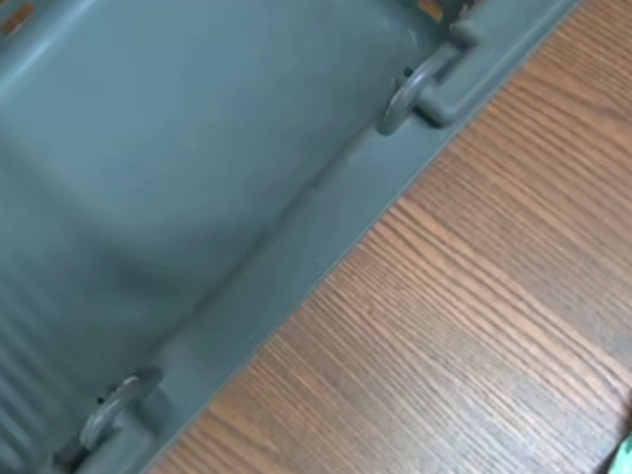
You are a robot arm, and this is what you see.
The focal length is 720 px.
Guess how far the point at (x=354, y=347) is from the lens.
420 mm.
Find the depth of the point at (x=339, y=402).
414 mm.
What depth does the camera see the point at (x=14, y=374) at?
399 mm.
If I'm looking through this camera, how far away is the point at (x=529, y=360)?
416 mm.
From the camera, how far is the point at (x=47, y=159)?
425 mm.
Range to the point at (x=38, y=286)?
410 mm.
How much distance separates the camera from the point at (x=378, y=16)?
435 mm.
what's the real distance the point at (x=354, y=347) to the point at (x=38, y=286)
190 mm.
